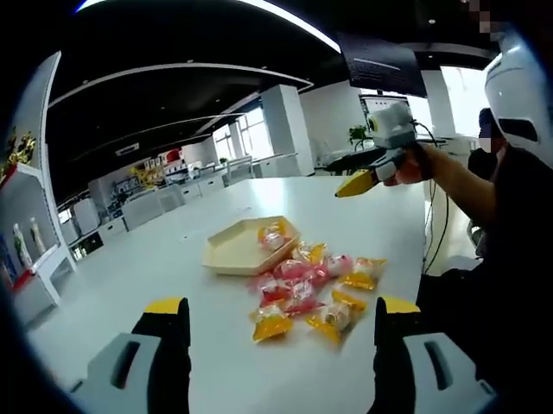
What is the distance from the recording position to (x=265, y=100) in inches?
157.02

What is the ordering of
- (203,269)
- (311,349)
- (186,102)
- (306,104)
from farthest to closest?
1. (306,104)
2. (186,102)
3. (203,269)
4. (311,349)

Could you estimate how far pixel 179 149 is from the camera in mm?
5412

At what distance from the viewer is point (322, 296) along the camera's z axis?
220 millimetres

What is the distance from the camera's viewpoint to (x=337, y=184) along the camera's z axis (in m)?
0.727

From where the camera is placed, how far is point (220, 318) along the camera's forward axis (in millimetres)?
211

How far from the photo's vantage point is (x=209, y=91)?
10.616 ft

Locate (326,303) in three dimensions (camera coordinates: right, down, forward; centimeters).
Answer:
(5.6, 11.9, 20.7)

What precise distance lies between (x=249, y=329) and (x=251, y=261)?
0.148 m

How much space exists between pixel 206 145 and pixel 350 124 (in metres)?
4.483

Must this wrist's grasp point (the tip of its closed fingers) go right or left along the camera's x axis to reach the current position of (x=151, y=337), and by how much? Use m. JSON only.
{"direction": "left", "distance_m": 0.056}

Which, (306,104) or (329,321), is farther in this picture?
(306,104)

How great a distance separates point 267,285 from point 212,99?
4.854m

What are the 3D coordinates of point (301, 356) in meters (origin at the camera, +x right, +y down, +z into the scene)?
(0.020, 0.152, 0.143)

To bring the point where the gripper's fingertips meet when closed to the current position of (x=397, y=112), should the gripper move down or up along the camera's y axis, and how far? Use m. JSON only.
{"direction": "up", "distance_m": 0.203}

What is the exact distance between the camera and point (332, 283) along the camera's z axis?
238mm

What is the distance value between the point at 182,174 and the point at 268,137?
11.871 ft

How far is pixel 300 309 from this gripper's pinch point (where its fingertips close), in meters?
0.105

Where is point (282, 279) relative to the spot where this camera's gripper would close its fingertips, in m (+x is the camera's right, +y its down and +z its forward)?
(0.003, 0.048, 0.124)

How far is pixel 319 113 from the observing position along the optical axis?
14.272 feet

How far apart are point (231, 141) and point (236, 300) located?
5824mm

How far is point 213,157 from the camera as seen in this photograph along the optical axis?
5.574 metres

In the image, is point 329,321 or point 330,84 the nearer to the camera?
point 329,321

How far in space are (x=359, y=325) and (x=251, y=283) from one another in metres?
0.178

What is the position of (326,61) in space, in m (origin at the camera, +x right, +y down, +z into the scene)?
(0.958, -3.250, 2.920)

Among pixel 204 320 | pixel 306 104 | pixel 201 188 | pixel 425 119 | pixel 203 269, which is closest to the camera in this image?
pixel 204 320

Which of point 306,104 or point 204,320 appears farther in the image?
point 306,104
